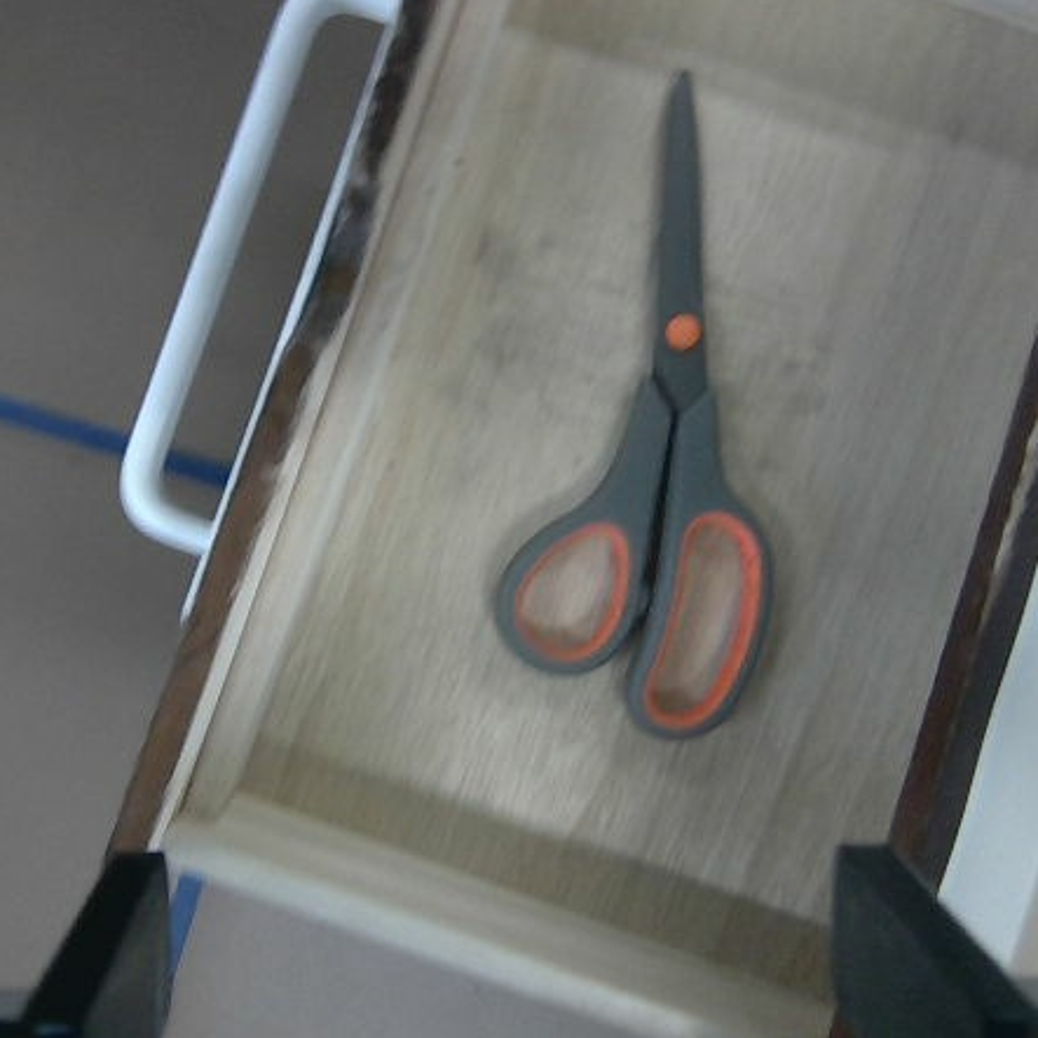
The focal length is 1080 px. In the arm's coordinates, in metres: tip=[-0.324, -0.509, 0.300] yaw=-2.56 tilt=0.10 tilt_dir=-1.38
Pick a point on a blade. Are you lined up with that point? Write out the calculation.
Blade: at (680, 258)
Spot straight below the gripper: (432, 674)
Offset right in the picture ~ 0.075 m
Offset up in the picture ~ 0.121 m
Picture right, in the arm's axes = (cos(yaw), sin(yaw)) = (cos(-2.56), sin(-2.56)) = (-0.836, -0.549)
Picture up, in the arm's axes = (-sin(yaw), cos(yaw)) = (0.549, -0.836)
Move = offset right * picture right + offset up * picture up = 0.075 * (-0.836, -0.549) + 0.121 * (0.549, -0.836) = (0.004, -0.142) m
New position = tip + move = (-0.324, -0.509) + (0.004, -0.142) = (-0.320, -0.651) m
Length of the move = sqrt(0.004**2 + (-0.142)**2) = 0.142 m
Lined up (within 0.02 m)? 0.142 >= 0.02, so no
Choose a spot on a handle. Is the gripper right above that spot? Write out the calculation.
Handle: at (713, 579)
Spot straight below the gripper: (432, 674)
Offset right in the picture ~ 0.082 m
Offset up in the picture ~ 0.026 m
Picture right, in the arm's axes = (cos(yaw), sin(yaw)) = (cos(-2.56), sin(-2.56)) = (-0.836, -0.549)
Picture up, in the arm's axes = (-sin(yaw), cos(yaw)) = (0.549, -0.836)
Move = offset right * picture right + offset up * picture up = 0.082 * (-0.836, -0.549) + 0.026 * (0.549, -0.836) = (-0.054, -0.067) m
New position = tip + move = (-0.324, -0.509) + (-0.054, -0.067) = (-0.378, -0.576) m
Length of the move = sqrt((-0.054)**2 + (-0.067)**2) = 0.086 m
Lined up (within 0.02 m)? 0.086 >= 0.02, so no
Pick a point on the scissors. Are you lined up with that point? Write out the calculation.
Scissors: at (666, 551)
Spot straight below the gripper: (432, 674)
Offset right in the picture ~ 0.068 m
Offset up in the picture ~ 0.036 m
Picture right, in the arm's axes = (cos(yaw), sin(yaw)) = (cos(-2.56), sin(-2.56)) = (-0.836, -0.549)
Picture up, in the arm's axes = (-sin(yaw), cos(yaw)) = (0.549, -0.836)
Move = offset right * picture right + offset up * picture up = 0.068 * (-0.836, -0.549) + 0.036 * (0.549, -0.836) = (-0.037, -0.067) m
New position = tip + move = (-0.324, -0.509) + (-0.037, -0.067) = (-0.361, -0.576) m
Length of the move = sqrt((-0.037)**2 + (-0.067)**2) = 0.077 m
Lined up (within 0.02 m)? 0.077 >= 0.02, so no
